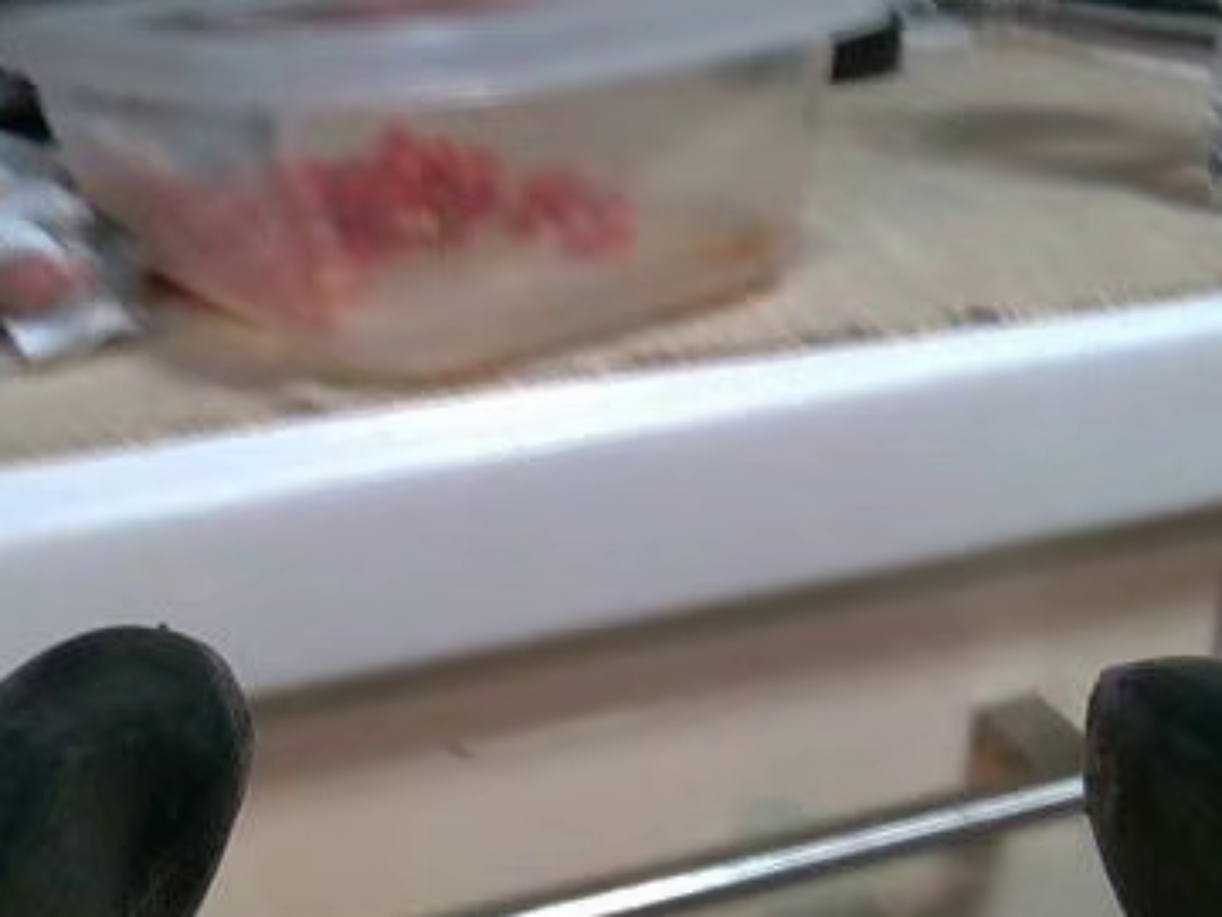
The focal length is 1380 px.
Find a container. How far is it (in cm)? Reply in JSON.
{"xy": [449, 164], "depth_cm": 20.6}
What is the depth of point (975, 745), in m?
0.278
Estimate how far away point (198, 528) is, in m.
0.204
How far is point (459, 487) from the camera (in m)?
0.212
